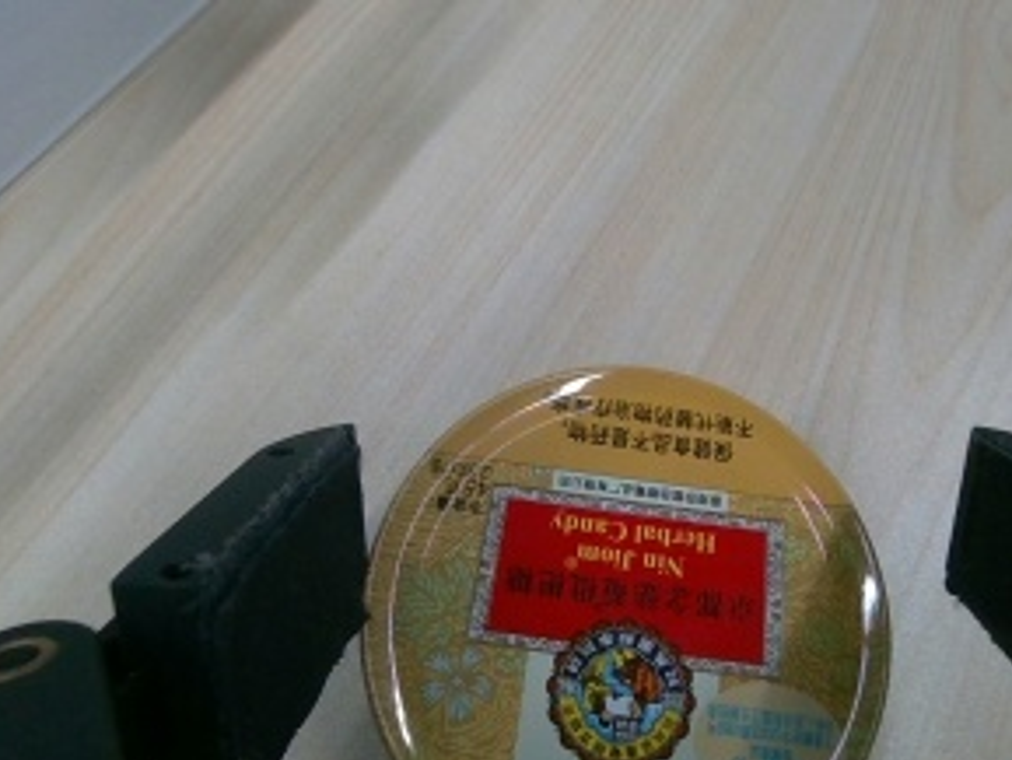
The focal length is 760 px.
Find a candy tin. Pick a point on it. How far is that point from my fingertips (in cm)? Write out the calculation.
Where the fingertips would meet: pixel (656, 471), depth ≈ 11.4 cm
Candy tin: pixel (625, 646), depth ≈ 9.8 cm
Ahead = object depth - fingertip depth = 9.8 - 11.4 = -1.6 cm
Right of the fingertips ≈ -0.5 cm
Down from the fingertips ≈ 2.2 cm
Total distance = √(ahead² + right² + down²) = √((-1.6)² + (-0.5)² + 2.2²) = 2.8 cm
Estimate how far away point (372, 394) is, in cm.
13.5
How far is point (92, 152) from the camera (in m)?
0.149
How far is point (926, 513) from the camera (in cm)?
13.5
